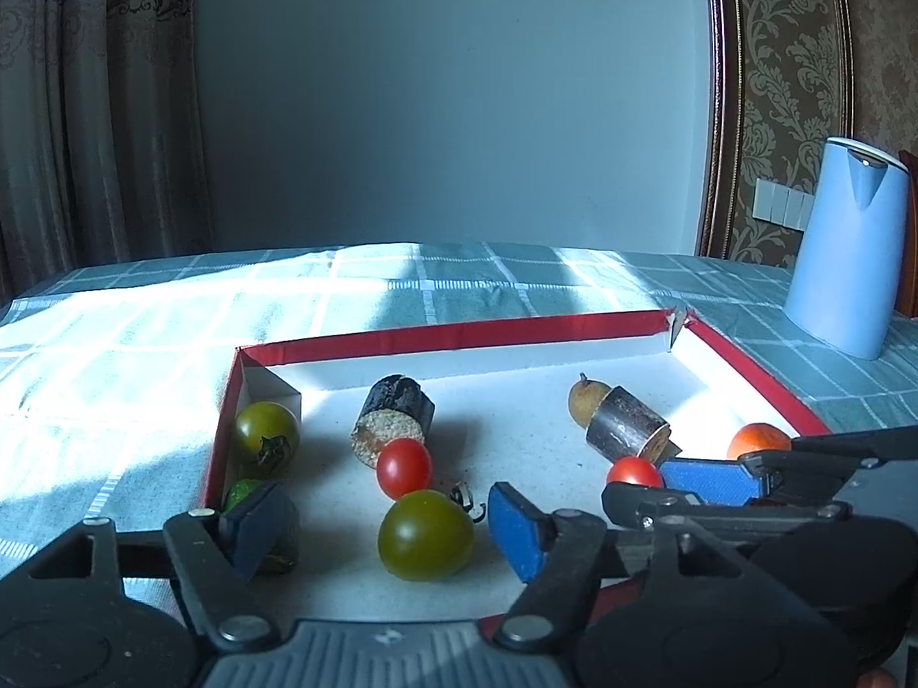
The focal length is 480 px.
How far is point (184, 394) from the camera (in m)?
0.29
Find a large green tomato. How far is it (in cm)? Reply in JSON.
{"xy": [427, 533], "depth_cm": 15.2}
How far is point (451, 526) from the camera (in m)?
0.15
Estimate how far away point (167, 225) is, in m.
1.08
